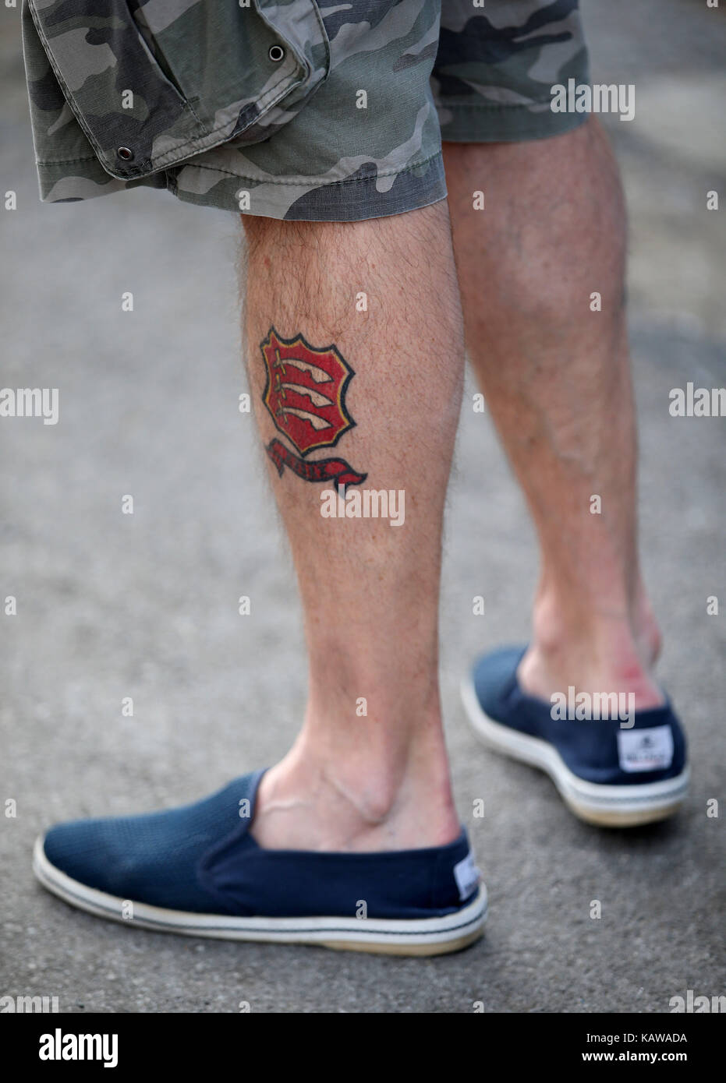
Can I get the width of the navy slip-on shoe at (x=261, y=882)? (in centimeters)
Around 10.7 centimetres

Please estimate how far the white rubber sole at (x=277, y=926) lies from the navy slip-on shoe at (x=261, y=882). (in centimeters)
Around 3.1 centimetres

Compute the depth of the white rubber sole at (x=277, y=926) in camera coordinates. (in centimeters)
Around 105.0 centimetres

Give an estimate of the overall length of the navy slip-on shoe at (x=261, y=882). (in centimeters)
Around 29.1 centimetres

